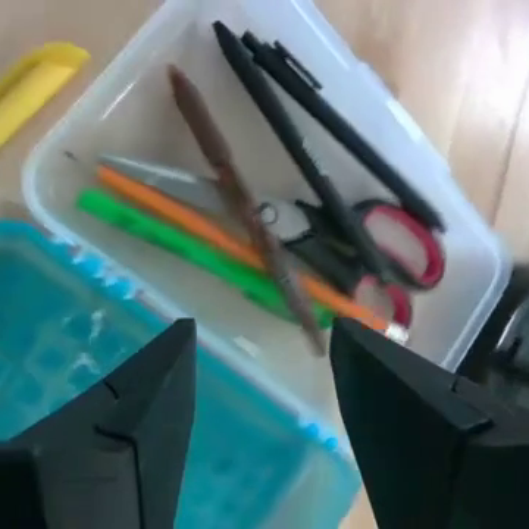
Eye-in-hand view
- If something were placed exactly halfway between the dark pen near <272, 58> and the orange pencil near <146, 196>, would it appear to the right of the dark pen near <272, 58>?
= no
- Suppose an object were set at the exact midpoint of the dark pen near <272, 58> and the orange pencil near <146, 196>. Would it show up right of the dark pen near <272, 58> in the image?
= no
